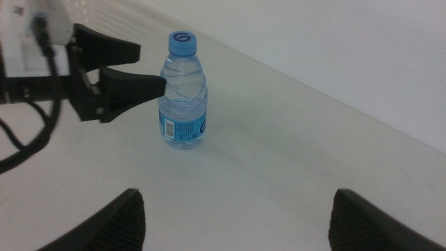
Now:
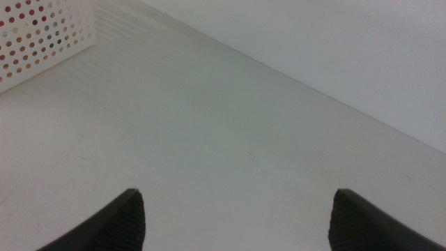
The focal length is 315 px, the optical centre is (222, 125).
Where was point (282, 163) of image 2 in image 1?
[282, 163]
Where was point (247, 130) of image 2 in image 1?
[247, 129]
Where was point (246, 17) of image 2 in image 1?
[245, 17]
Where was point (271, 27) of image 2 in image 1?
[270, 27]
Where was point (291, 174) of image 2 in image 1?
[291, 174]
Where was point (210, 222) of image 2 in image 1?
[210, 222]
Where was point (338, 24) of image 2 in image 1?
[337, 25]
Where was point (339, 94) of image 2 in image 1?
[338, 94]
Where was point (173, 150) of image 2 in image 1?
[173, 150]
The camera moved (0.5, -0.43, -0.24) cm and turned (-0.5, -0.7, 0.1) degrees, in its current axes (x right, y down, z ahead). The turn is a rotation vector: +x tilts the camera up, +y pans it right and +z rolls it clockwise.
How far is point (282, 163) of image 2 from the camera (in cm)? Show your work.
Same point in image 1: (282, 163)
Lens distortion: small
Corrected for the turn = (282, 163) rotated by (0.5, 0.7, -0.1) degrees = (286, 160)
Disparity in x = 286 - 282 = 4 px, too small to triangulate
Depth ≈ 46.9 cm
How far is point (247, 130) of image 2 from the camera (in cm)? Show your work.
Same point in image 1: (247, 129)
Lens distortion: small
Corrected for the turn = (247, 129) rotated by (0.5, 0.7, -0.1) degrees = (251, 126)
Disparity in x = 251 - 247 = 4 px, too small to triangulate
Depth ≈ 51.0 cm
